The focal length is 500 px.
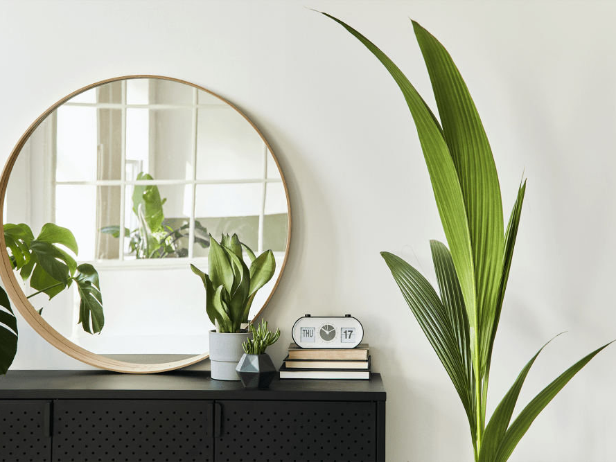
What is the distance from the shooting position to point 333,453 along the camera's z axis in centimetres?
134

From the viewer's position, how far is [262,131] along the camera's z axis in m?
1.67

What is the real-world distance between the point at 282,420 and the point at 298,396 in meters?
0.08

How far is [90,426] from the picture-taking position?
1.36 meters

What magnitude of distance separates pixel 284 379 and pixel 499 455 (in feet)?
2.00

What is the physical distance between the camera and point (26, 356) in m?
1.68

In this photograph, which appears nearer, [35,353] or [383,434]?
[383,434]

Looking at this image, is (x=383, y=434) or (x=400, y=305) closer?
(x=383, y=434)

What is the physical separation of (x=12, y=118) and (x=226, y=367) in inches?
45.0

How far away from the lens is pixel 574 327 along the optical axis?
1621mm

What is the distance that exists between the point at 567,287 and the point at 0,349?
1689 mm

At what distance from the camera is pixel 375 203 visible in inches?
65.5

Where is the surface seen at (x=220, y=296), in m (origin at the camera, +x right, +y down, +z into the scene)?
(-0.25, 0.19, 1.44)

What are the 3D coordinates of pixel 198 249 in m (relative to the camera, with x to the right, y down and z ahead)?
(-0.36, 0.06, 1.64)

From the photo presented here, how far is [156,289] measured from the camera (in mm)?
1649

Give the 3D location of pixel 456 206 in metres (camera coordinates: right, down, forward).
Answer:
(0.37, -0.06, 1.27)

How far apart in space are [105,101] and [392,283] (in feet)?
3.72

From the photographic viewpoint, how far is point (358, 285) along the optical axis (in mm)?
1655

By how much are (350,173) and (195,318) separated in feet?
2.29

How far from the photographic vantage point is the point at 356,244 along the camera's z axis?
1.66m
